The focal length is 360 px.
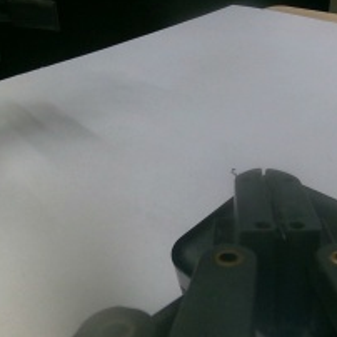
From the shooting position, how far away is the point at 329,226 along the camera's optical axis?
4.18 inches

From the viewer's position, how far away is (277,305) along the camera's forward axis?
7.6 centimetres

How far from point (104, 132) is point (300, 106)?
6.82 inches

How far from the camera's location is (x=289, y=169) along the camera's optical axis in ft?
0.775

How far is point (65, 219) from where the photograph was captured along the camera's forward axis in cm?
24.8

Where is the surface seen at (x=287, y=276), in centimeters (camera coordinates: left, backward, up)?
(-2.5, -7.4, -2.3)

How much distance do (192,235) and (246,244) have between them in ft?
0.145

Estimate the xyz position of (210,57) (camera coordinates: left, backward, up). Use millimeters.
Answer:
(-51, -431, 132)

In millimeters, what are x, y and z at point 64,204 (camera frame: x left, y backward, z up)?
(69, -260, -24)

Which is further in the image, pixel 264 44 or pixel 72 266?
pixel 264 44

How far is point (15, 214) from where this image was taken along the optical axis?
0.264 metres

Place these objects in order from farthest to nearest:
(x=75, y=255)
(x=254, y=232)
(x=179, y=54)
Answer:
(x=179, y=54)
(x=75, y=255)
(x=254, y=232)

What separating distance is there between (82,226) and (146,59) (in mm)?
289

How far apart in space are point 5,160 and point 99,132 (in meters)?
0.078

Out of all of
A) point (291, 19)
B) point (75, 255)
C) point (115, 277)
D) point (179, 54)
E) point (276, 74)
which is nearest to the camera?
point (115, 277)

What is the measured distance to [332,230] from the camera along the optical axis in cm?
10.9

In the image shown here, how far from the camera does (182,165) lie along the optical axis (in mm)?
267

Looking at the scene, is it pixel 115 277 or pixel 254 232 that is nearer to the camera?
pixel 254 232

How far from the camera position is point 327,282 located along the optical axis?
59 millimetres

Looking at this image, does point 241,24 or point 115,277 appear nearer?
point 115,277

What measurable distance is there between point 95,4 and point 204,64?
453mm

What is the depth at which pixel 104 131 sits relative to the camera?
335 mm

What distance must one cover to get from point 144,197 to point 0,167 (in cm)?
14.0
